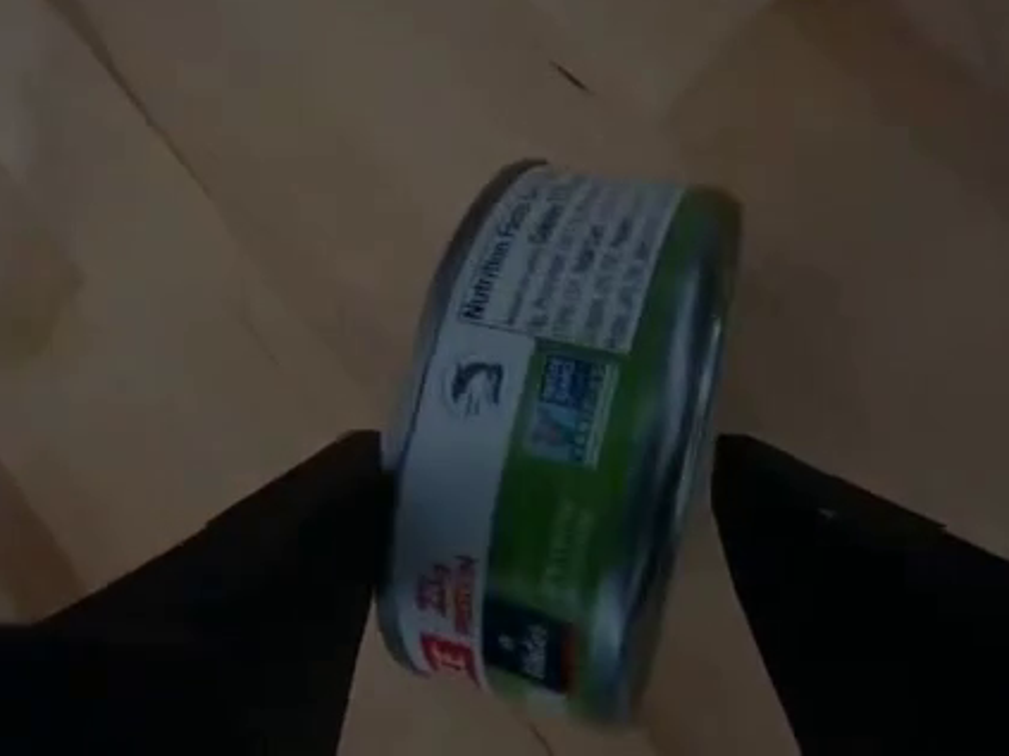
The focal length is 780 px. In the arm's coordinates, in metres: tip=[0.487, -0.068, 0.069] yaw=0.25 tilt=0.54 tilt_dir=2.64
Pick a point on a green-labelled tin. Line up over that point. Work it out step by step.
Green-labelled tin: at (545, 442)
Where the gripper would land: (565, 469)
Offset right in the picture ≈ 0.006 m (measured in the arm's xy plane; from this camera angle, the point appears left of the landing spot)
Offset up in the picture ≈ 0.007 m
Picture right, in the arm's axes = (cos(yaw), sin(yaw)) = (cos(0.25), sin(0.25)) = (0.969, 0.247)
Picture up, in the arm's axes = (-sin(yaw), cos(yaw)) = (-0.247, 0.969)
Move = offset right · picture right + offset up · picture up = 0.006 · (0.969, 0.247) + 0.007 · (-0.247, 0.969) = (0.004, 0.008) m
Target = tip + move = (0.487, -0.068) + (0.004, 0.008) = (0.491, -0.060) m
Length of the move = √(0.004² + 0.008²) = 0.009 m
Lined up already (within 0.02 m)? 0.009 < 0.02, so yes
